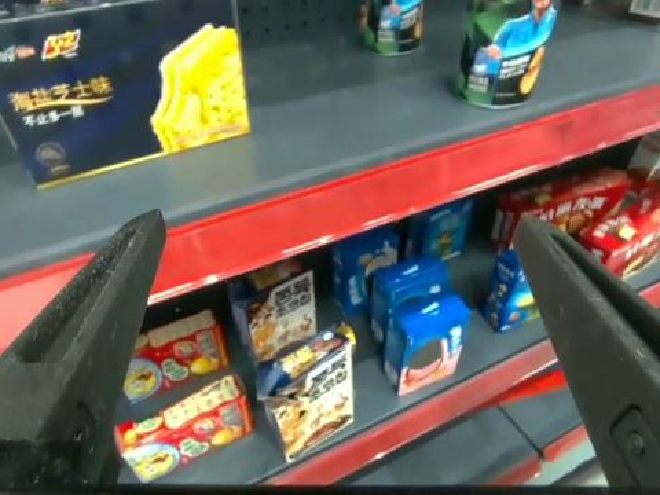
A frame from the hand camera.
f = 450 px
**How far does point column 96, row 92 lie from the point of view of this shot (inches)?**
The camera is 10.6 inches from point column 96, row 92.

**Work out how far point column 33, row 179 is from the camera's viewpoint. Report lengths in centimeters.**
About 27.6 centimeters.

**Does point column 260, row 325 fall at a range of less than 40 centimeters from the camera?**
no

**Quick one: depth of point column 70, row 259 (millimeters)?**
About 236 millimeters from the camera.

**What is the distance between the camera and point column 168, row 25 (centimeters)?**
It's roughly 26.8 centimeters from the lens.

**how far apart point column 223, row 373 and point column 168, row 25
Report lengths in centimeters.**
Just about 49.3 centimeters.

